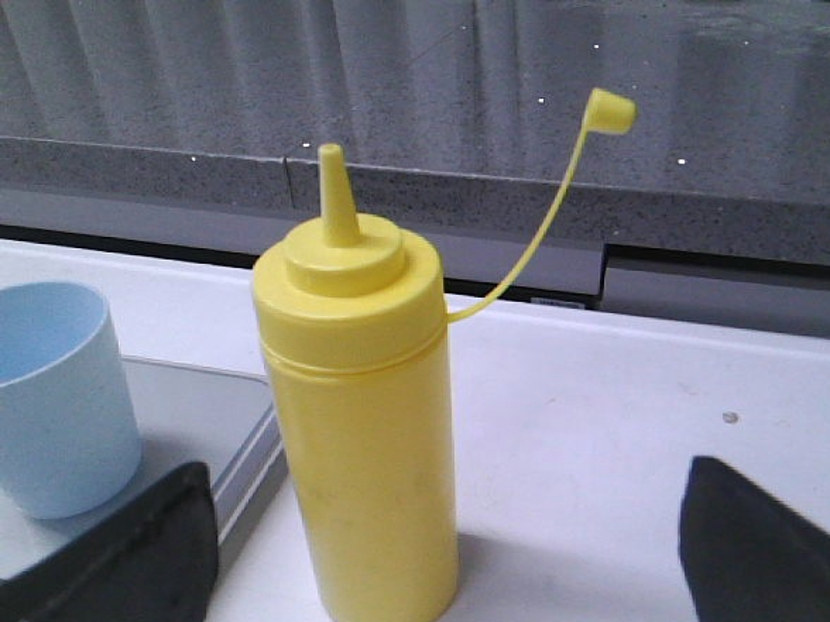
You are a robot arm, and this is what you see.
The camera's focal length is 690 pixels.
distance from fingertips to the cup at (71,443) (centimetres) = 22.2
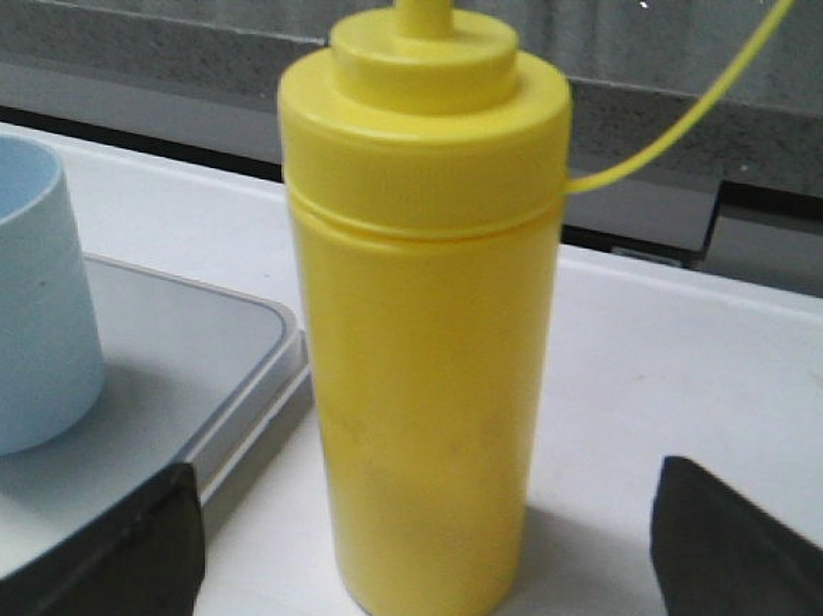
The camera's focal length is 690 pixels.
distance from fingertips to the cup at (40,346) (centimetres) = 15.1
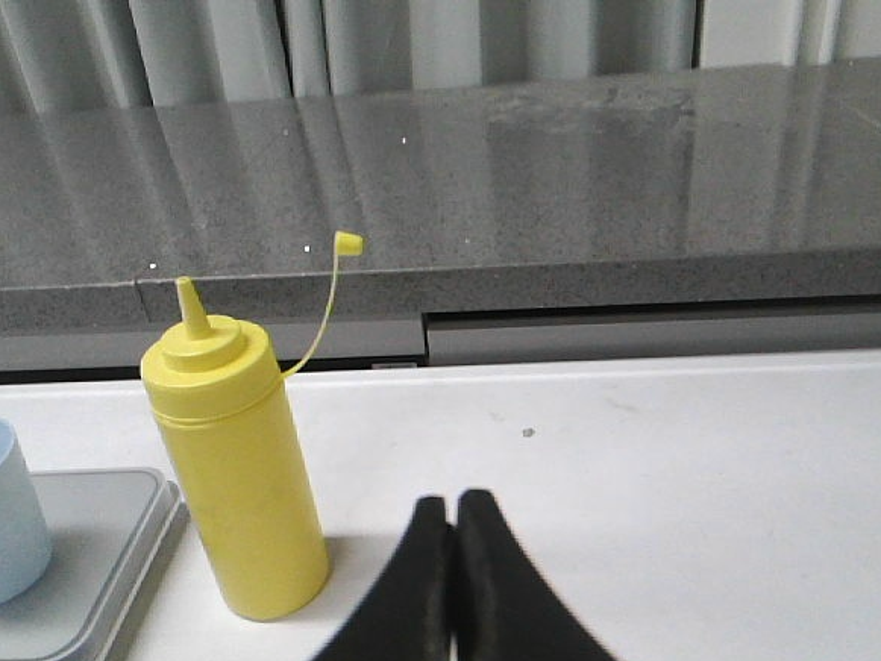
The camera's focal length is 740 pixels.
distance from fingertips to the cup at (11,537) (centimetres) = 35.8
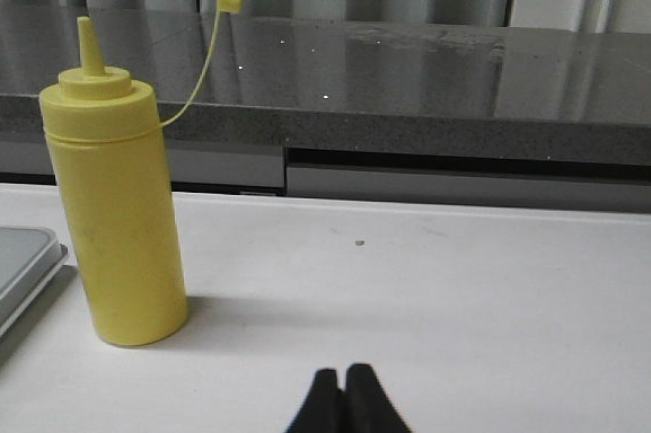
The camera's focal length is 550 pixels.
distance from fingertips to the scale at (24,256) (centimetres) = 36.4
